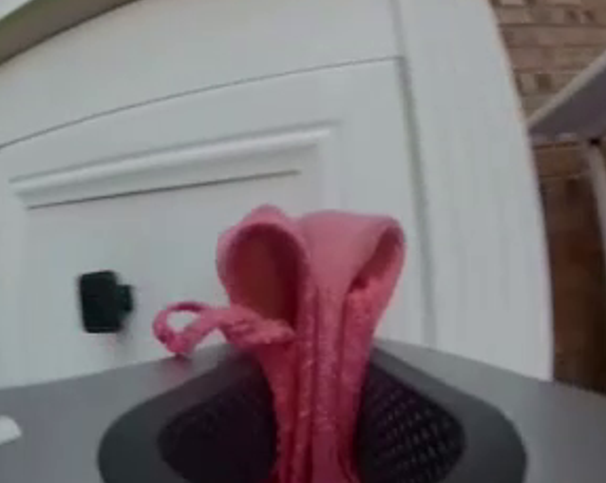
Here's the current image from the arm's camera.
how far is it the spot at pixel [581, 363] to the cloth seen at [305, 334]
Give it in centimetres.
77.3
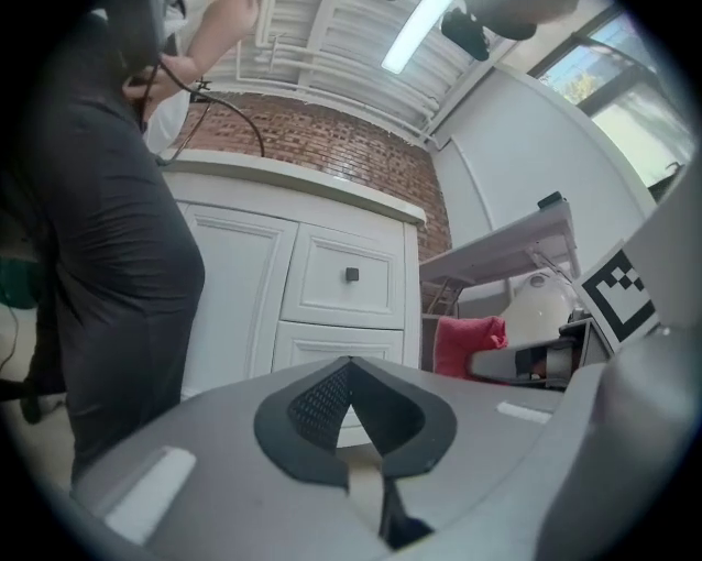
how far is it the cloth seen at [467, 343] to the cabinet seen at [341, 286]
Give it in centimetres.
27.0
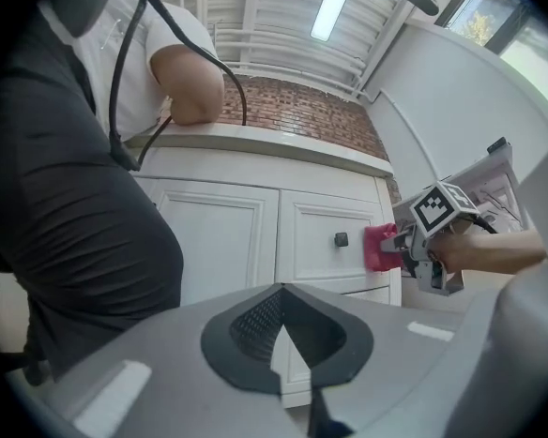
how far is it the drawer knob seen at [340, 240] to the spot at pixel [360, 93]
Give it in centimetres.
247.4
